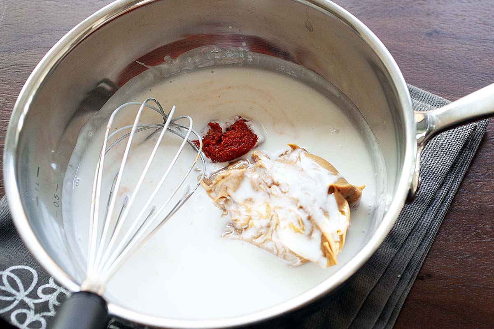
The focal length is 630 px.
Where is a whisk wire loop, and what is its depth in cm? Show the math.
Location: (154, 219)
Edge pixels: (92, 290), (173, 106)
Size in pixels = sqrt((173 - 92)^2 + (290 - 106)^2) = 201 px
True size ≈ 10.9 cm
Distance = focal length * true size / size in pixels = 630 * 10.9 / 201 = 34.2 cm
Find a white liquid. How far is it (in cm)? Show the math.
Location: (199, 226)
Edge pixels: (125, 305), (323, 96)
Size in pixels = sqrt((323 - 125)^2 + (305 - 96)^2) = 288 px
True size ≈ 16.6 cm
Distance = focal length * true size / size in pixels = 630 * 16.6 / 288 = 36.3 cm
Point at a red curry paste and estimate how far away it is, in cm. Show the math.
Location: (227, 141)
Edge pixels: (197, 146), (257, 135)
Size in pixels = sqrt((257 - 197)^2 + (146 - 135)^2) = 61 px
True size ≈ 3.6 cm
Distance = focal length * true size / size in pixels = 630 * 3.6 / 61 = 37.2 cm
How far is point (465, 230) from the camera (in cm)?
35.5
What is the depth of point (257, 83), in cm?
41.5
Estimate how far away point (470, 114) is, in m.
0.32
